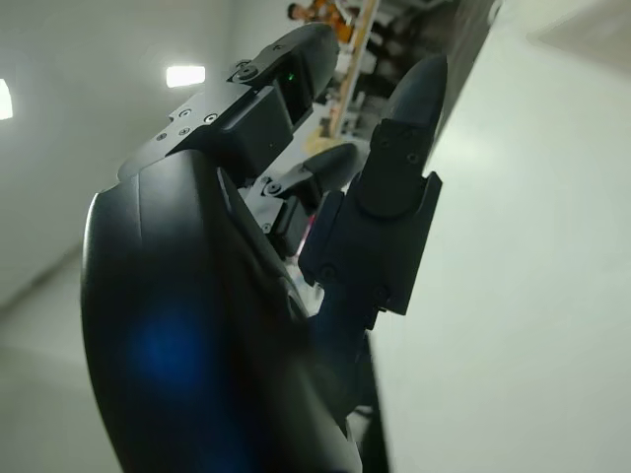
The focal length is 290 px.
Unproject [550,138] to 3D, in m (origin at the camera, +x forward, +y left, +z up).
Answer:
(0.321, -0.269, 0.100)

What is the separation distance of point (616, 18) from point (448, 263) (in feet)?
1.14

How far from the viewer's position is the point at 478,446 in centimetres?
34.3

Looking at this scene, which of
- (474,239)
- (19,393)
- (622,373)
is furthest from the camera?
(19,393)

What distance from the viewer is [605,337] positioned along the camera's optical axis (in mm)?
232

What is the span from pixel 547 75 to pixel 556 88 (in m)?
0.03

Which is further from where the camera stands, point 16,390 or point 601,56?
point 16,390

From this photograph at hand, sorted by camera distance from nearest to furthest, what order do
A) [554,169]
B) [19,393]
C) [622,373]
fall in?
[622,373] → [554,169] → [19,393]

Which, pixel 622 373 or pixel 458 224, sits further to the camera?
pixel 458 224

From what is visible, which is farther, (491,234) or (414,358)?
(414,358)

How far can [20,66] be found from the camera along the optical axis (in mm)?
2296

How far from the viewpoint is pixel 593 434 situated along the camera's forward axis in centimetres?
22.5

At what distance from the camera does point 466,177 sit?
47.4 centimetres

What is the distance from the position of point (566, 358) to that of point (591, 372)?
0.02 m

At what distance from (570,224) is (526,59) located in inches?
9.70

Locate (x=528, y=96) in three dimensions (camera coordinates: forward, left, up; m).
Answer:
(0.367, -0.280, 0.168)

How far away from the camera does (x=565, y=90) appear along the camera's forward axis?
312 mm

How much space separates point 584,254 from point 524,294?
0.08 meters

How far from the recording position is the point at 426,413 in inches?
18.23

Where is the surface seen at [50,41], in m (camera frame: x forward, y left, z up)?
(2.416, 2.188, 1.592)

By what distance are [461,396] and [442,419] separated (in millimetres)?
62

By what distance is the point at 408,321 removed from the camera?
1.906 ft

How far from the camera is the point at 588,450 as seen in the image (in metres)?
0.22
